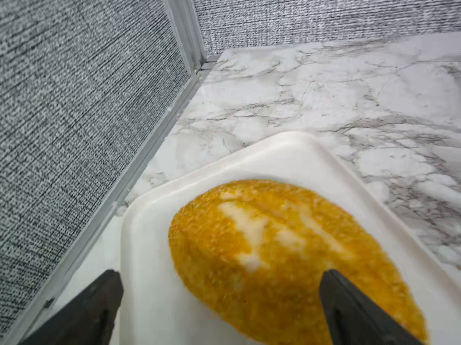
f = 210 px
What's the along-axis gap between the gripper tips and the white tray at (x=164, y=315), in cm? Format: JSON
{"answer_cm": 3.2}
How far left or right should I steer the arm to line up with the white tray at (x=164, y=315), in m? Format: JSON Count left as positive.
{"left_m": 0.040}
